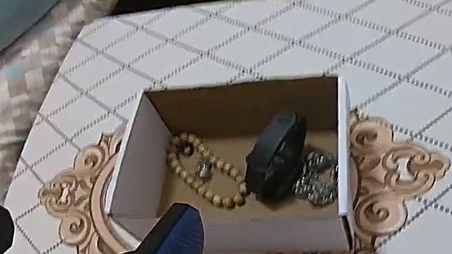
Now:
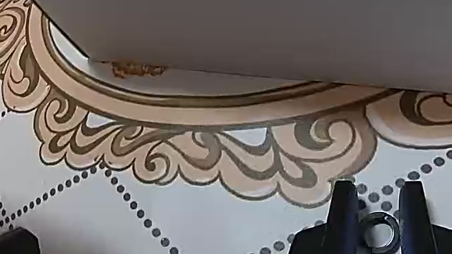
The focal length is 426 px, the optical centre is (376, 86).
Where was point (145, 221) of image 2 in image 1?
out of view
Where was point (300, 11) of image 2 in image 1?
[261, 235]
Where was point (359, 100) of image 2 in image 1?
out of view
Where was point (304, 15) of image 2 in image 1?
[263, 236]
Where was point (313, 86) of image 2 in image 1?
out of view
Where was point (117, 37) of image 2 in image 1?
hidden
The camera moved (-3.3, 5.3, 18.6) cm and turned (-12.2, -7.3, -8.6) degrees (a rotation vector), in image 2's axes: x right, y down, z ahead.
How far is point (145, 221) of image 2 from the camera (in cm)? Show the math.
Match in image 1: out of view, so can't triangulate
Depth ≈ 13.0 cm
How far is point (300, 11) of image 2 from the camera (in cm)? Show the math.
Match in image 1: (261, 235)
Lens distortion: too large to triangulate
Depth ≈ 11.7 cm
